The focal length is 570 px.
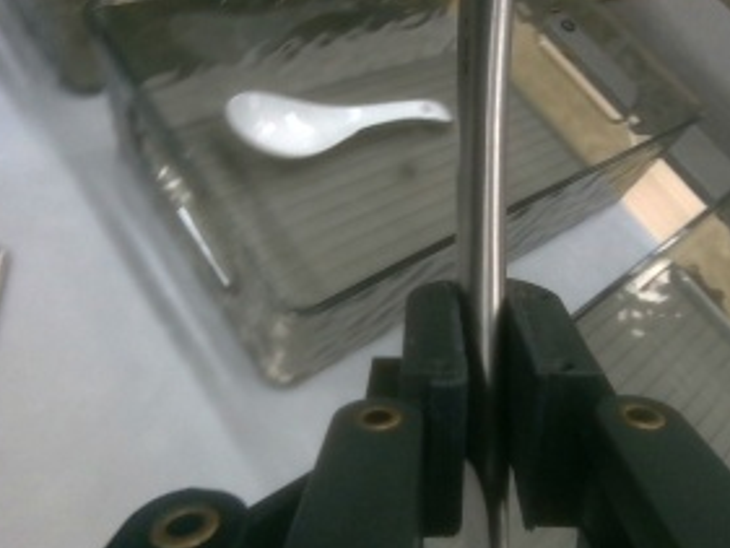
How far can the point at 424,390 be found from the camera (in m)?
0.074

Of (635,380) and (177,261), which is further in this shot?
(635,380)

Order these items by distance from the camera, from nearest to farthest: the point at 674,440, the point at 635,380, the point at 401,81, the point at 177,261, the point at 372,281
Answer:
the point at 674,440 → the point at 372,281 → the point at 177,261 → the point at 635,380 → the point at 401,81

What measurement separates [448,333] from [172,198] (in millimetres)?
186

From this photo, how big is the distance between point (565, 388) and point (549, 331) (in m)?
0.012

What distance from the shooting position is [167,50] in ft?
0.853

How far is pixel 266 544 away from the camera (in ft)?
0.200

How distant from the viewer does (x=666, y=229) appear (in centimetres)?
34.8

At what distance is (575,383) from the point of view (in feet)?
0.233

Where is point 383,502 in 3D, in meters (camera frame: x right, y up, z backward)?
(0.002, -0.023, -0.056)

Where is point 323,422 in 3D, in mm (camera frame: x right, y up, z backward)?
(-17, -63, -241)

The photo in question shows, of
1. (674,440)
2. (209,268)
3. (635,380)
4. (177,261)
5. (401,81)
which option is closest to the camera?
(674,440)

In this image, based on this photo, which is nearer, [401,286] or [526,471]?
[526,471]

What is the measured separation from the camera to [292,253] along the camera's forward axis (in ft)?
0.906

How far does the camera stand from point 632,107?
0.326m

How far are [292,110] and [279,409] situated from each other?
0.154 m

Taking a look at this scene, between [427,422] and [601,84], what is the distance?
33.0 cm

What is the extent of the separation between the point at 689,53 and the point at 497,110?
197.3 centimetres

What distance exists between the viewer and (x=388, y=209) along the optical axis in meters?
0.303

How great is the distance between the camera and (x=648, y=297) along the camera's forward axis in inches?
12.38

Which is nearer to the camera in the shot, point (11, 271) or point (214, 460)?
point (214, 460)

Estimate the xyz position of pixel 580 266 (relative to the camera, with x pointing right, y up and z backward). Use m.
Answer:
(0.125, 0.005, -0.316)

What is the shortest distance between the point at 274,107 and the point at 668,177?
27.3cm
